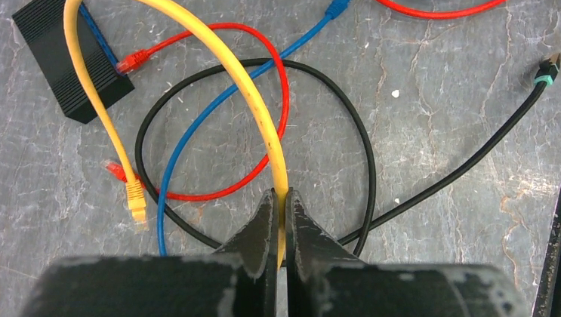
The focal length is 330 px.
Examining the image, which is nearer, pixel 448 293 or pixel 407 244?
pixel 448 293

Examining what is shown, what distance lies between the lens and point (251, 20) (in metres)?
0.34

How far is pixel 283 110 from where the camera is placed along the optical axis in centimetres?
27.1

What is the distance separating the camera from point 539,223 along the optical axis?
0.867 ft

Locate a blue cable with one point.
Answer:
(193, 127)

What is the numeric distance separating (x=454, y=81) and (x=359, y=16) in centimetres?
10.9

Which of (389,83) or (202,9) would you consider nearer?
(389,83)

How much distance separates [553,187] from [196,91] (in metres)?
0.34

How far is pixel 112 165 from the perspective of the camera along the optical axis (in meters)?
0.33

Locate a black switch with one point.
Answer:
(47, 43)

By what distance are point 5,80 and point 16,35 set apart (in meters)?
0.06

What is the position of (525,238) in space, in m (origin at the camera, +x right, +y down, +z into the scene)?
(0.203, 0.067, 0.264)

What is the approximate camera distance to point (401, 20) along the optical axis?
1.014 feet

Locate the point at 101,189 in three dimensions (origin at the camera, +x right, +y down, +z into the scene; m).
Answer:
(-0.182, 0.032, 0.336)

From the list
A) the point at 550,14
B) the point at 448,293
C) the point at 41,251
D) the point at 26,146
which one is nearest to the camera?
the point at 448,293

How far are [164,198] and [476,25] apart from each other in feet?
1.08

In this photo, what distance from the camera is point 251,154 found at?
0.32 meters

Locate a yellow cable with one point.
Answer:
(257,118)

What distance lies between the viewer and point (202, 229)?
0.31 meters

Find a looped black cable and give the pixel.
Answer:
[371,164]

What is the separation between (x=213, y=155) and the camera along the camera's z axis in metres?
0.32

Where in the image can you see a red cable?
(284, 103)
